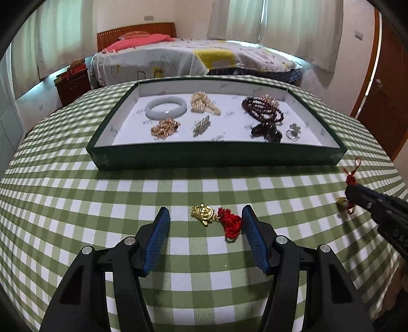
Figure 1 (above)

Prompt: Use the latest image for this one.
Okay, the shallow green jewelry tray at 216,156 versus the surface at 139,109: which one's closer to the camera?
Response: shallow green jewelry tray at 216,156

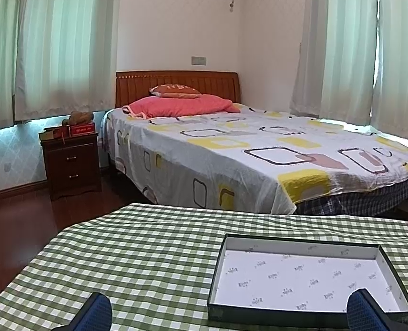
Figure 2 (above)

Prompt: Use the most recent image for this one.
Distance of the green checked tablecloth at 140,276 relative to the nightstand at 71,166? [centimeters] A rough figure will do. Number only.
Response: 191

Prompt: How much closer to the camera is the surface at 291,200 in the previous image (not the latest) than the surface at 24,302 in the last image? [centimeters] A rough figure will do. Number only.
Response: 26

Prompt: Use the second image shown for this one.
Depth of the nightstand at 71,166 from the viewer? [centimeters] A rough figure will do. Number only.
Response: 215

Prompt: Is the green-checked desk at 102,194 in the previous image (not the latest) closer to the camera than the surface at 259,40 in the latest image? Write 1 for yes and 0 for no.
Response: 1

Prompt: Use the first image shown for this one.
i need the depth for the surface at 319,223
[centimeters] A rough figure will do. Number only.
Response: 12

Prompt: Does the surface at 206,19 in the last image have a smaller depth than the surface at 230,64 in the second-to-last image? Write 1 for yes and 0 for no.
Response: 0

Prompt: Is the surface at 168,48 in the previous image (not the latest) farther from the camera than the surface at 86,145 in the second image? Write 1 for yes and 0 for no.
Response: 0

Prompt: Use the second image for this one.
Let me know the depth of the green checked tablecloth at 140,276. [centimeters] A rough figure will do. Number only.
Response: 50

